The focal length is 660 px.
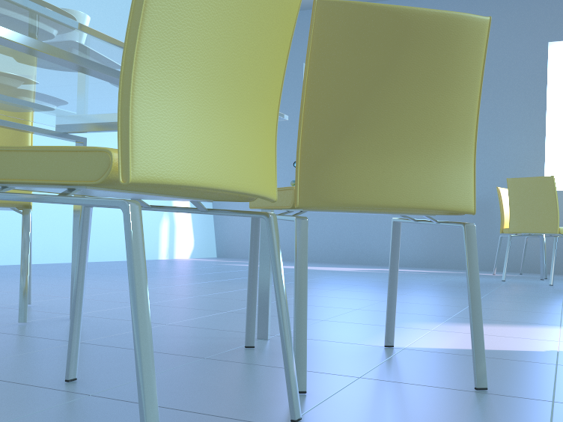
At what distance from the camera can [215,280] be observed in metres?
3.70

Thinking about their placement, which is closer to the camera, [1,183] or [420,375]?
[1,183]

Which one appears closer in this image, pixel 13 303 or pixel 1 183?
pixel 1 183

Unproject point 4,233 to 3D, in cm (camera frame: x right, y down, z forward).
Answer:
(-189, 15, 448)

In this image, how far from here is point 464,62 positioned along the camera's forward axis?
1.26 m

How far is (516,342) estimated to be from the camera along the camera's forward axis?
1.85 meters

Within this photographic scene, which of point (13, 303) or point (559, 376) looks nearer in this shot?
point (559, 376)

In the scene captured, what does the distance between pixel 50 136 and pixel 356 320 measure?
1120mm

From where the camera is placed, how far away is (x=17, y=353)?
1432 mm

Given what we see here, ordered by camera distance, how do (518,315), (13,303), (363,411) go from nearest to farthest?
1. (363,411)
2. (13,303)
3. (518,315)

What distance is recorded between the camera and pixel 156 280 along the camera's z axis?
3.57 m

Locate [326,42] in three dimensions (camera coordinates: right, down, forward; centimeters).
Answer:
(8, -30, 120)

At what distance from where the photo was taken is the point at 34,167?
75cm

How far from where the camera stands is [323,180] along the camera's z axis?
48.1 inches

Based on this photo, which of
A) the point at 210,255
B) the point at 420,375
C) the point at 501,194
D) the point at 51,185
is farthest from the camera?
the point at 210,255

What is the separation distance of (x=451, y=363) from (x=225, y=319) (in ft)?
2.68

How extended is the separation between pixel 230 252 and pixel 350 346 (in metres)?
5.25

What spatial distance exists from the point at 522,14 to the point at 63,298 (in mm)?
4879

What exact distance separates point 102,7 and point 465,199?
5.02 meters

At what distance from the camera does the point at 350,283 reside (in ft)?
12.7

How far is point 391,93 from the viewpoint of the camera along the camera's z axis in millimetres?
1230

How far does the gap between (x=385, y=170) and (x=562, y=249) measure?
4932 mm

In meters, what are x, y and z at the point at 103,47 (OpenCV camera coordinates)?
(-0.29, -0.27, 1.09)
